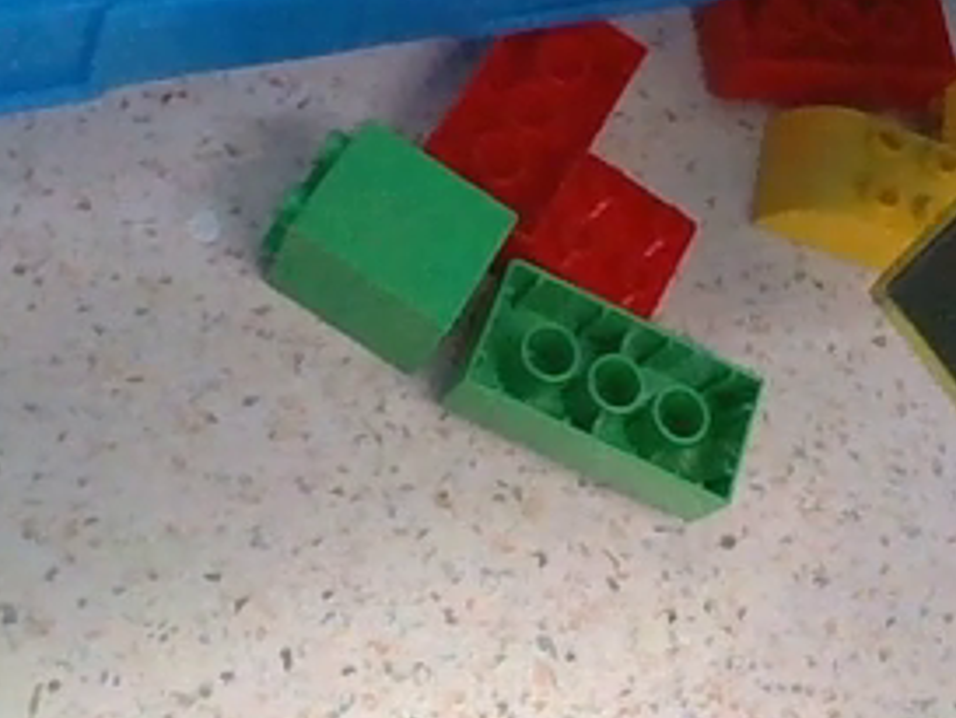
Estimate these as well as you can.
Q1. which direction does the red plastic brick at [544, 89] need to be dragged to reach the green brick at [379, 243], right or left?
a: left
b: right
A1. a

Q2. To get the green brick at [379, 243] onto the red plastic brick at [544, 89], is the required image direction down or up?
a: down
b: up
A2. b

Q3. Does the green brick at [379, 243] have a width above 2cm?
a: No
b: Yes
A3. b

